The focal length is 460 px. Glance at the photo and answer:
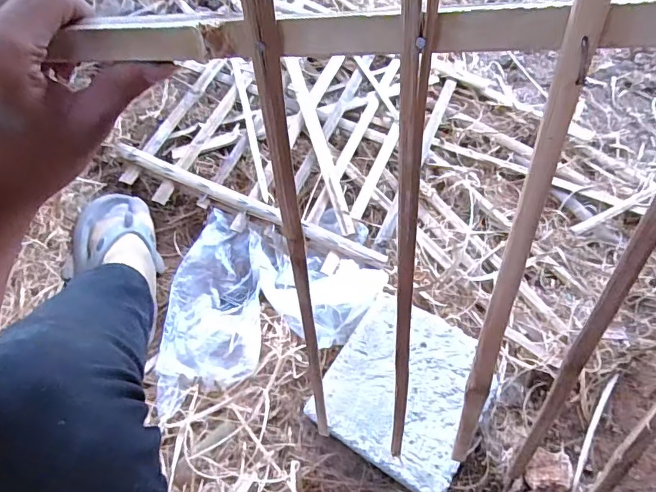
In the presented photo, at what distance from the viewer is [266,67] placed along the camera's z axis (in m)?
0.209

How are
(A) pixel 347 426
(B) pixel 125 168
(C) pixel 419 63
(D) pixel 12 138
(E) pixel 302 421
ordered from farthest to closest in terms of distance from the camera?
1. (B) pixel 125 168
2. (E) pixel 302 421
3. (A) pixel 347 426
4. (D) pixel 12 138
5. (C) pixel 419 63

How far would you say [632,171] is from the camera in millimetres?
820

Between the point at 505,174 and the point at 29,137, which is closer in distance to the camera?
the point at 29,137

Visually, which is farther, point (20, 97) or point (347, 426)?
point (347, 426)

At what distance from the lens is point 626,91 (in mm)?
979

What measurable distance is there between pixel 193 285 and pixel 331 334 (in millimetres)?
246

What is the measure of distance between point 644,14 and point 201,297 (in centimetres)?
68.8

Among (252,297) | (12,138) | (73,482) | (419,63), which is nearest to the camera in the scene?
(419,63)

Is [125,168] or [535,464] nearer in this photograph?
[535,464]

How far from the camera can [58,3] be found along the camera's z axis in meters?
0.212

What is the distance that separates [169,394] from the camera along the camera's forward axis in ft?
2.118

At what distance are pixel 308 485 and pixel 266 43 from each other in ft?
1.907

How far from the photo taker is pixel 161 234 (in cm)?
81.8

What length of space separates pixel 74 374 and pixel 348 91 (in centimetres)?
72.7

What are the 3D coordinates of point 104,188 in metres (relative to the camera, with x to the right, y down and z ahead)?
(-0.403, -0.103, 0.839)

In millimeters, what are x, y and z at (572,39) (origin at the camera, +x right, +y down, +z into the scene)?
(92, -78, 175)

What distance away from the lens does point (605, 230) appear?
30.38 inches

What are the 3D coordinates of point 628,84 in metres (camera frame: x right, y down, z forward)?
(0.638, -0.343, 0.984)

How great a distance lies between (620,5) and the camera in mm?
168

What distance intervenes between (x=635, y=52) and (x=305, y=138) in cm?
76.4

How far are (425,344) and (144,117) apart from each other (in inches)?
25.95

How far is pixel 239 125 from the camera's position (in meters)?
0.866
